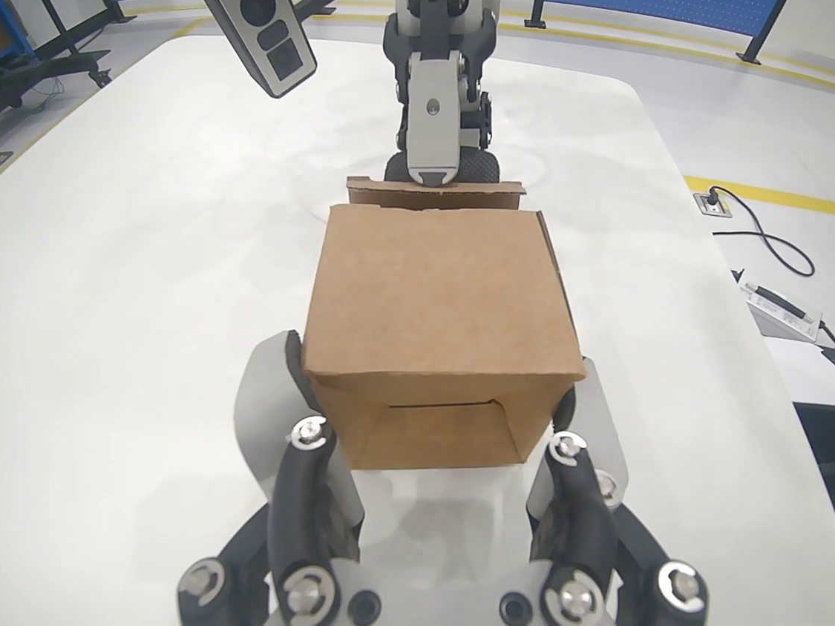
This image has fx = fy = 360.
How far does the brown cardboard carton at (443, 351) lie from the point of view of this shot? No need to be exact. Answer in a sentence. The brown cardboard carton at (443, 351) sits 10 centimetres from the camera.
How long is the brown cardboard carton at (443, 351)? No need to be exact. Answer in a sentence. At full length, the brown cardboard carton at (443, 351) measures close to 12 centimetres.
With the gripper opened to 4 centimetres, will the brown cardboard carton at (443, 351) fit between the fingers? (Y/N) N
